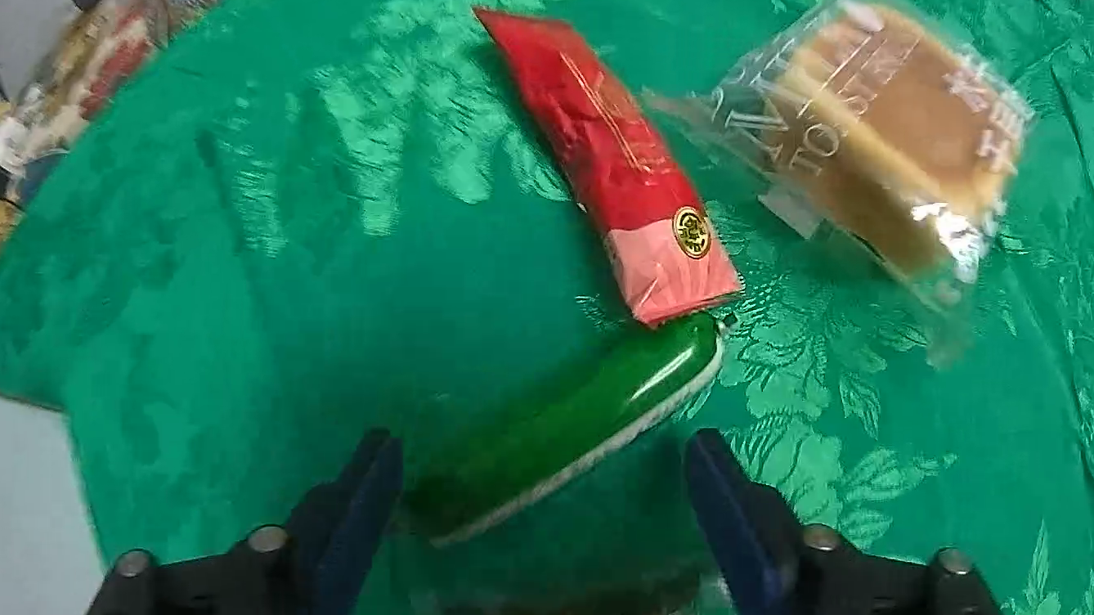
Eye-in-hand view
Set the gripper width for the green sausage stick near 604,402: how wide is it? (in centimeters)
Best guess: 2.4 centimeters.

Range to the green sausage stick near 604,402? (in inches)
4.7 inches from the camera.

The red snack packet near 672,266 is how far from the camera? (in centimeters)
About 12.7 centimeters from the camera.

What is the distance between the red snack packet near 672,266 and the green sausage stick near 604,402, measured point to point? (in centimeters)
~3.9 centimeters

